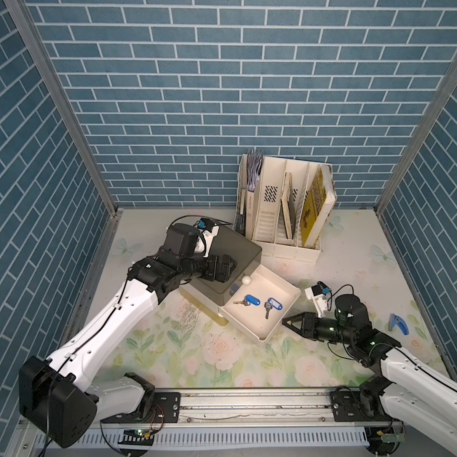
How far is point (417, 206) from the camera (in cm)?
102.6
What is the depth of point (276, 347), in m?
0.860
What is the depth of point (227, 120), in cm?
95.9
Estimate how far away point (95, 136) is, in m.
1.001
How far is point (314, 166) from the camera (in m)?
1.027
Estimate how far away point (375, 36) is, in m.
0.772
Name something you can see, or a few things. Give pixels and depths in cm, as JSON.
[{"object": "blue spine book", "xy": [253, 176], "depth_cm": 90.1}, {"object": "left metal corner post", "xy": [19, 10], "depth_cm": 70.3}, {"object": "yellow cover book", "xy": [318, 187], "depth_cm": 97.4}]
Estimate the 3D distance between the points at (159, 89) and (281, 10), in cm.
40.9
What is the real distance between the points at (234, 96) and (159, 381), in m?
0.889
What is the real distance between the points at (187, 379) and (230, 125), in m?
0.821
